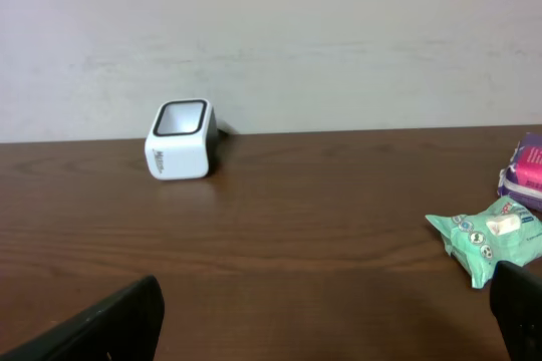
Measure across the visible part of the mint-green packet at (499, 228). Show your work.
Physical size: about 9.5 cm
Edge pixels: (448, 254), (530, 213)
Size in the image = sqrt((530 - 448)^2 + (254 - 213)^2) = 92 px
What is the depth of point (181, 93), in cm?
57.9
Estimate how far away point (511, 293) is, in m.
0.09
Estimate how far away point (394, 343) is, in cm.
25.6
